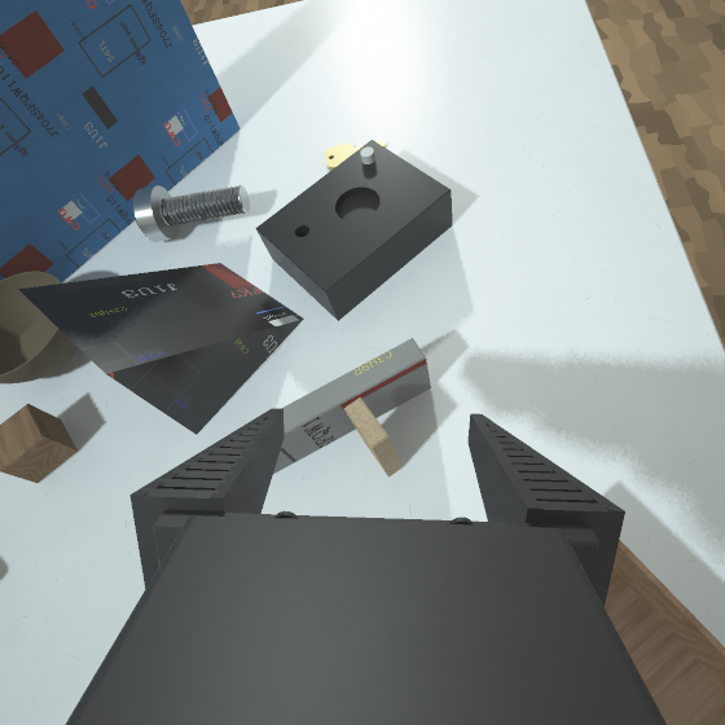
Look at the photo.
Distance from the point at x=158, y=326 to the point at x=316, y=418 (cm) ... 10.0 centimetres
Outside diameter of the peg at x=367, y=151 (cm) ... 0.9 centimetres
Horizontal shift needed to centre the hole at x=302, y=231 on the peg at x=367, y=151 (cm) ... 6.9 centimetres
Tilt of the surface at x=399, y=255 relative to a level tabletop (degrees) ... 90 deg
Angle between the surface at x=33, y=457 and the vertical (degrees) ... 0 deg
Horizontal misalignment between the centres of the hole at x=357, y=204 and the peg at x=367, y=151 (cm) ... 3.9 centimetres
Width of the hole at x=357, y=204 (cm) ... 2.9 centimetres
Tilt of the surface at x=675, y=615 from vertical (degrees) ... 1 deg
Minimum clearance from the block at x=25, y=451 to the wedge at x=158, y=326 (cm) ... 5.0 centimetres
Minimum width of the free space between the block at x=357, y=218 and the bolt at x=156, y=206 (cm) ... 3.6 centimetres
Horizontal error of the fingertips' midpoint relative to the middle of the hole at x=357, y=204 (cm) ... 17.6 centimetres
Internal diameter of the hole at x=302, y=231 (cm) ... 1.0 centimetres
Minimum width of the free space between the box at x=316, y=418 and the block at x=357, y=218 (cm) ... 5.7 centimetres
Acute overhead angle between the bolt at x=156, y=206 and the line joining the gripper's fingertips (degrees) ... 4 deg
